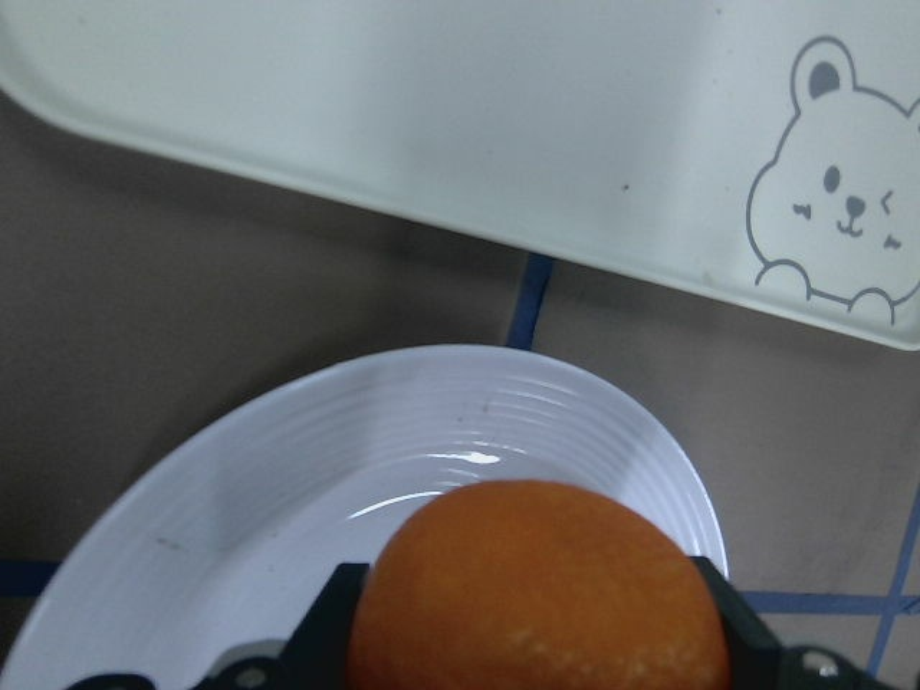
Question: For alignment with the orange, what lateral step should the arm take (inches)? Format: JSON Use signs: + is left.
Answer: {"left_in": -0.1}

